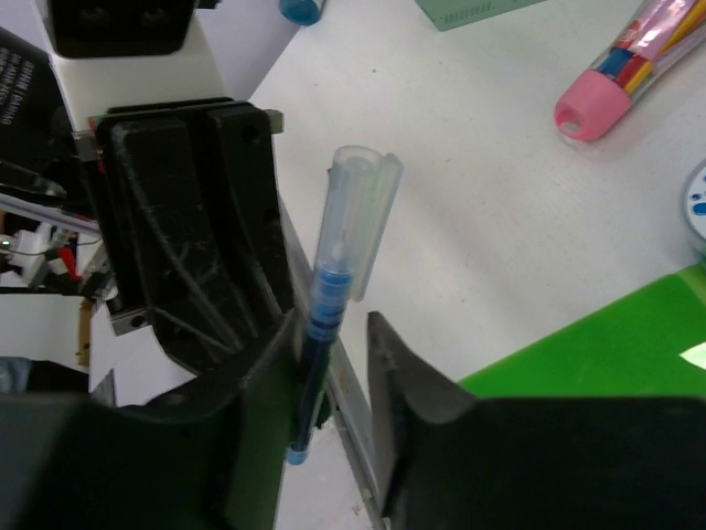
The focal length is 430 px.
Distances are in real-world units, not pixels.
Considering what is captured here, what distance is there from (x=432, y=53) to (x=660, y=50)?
0.25 m

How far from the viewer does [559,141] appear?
1.154 ft

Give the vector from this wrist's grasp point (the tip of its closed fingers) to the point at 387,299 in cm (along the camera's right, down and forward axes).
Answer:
(4.1, 1.2, 28.2)

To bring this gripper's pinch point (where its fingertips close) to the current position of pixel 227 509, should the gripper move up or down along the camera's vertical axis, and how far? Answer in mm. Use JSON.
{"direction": "down", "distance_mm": 20}

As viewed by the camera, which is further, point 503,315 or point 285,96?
point 285,96

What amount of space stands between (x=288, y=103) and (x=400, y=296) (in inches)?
16.26

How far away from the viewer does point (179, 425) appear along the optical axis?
0.145 ft

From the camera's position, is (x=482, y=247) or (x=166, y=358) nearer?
(x=482, y=247)

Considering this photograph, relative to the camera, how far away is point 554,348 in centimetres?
31.1

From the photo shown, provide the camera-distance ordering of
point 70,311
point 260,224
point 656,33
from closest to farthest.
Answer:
point 260,224 < point 656,33 < point 70,311

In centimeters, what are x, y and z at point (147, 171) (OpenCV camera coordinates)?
(-6.9, -3.3, 14.4)

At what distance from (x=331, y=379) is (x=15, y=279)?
48.73 inches

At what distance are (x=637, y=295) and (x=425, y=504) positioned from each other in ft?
0.96

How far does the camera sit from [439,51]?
0.47 metres

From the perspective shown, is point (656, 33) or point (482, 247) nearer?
point (656, 33)

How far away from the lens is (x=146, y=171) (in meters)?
0.14

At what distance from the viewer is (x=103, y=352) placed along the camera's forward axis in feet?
3.05

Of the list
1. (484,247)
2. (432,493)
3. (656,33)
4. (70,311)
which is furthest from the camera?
(70,311)

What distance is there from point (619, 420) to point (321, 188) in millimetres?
538

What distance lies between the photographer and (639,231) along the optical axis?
0.968ft

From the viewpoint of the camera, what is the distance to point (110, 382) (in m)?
0.86

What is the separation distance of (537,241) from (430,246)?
0.333 ft

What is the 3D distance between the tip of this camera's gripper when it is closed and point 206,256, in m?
0.05

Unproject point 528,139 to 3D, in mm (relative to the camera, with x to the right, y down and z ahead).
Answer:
(152, -114, 372)

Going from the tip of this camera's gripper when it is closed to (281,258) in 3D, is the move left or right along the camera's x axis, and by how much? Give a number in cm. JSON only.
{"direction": "left", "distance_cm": 2.2}

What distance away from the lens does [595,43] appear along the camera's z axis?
0.35 metres

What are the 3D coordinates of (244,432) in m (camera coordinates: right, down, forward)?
(-0.017, 0.025, 0.068)
